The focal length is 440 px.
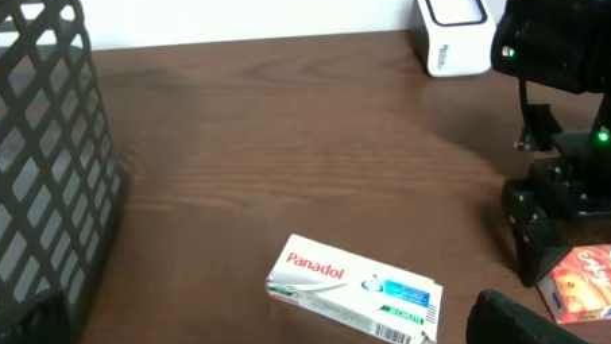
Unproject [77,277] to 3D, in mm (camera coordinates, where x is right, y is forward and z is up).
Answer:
(-166, 307, -77)

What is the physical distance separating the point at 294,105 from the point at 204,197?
175 mm

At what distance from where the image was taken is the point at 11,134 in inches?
9.24

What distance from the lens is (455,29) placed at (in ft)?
1.80

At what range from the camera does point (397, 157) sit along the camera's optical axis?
0.48 m

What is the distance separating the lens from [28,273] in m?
0.24

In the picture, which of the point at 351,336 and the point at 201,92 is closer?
the point at 351,336

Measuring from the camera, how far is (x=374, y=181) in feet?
1.50

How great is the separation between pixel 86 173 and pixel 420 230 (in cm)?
29.0

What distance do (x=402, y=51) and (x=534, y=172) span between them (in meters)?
0.33

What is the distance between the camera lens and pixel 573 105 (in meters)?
0.54

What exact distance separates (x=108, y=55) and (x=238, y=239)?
1.350ft

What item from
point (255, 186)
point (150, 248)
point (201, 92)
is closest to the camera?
point (150, 248)

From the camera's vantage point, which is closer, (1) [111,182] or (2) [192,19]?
(1) [111,182]

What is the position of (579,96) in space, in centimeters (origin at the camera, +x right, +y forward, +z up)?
(32.8, 55.1, 9.2)

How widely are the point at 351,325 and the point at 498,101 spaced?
1.145 ft

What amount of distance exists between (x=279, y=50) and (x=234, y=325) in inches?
16.41

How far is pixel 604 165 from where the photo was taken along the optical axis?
304 millimetres

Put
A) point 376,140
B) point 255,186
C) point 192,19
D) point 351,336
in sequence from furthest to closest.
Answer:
point 192,19, point 376,140, point 255,186, point 351,336

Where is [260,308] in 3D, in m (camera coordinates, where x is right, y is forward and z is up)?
(-0.037, 0.357, -0.110)

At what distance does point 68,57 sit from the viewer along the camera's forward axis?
0.28 m

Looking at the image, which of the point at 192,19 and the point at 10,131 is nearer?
the point at 10,131

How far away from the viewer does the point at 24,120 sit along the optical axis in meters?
0.23
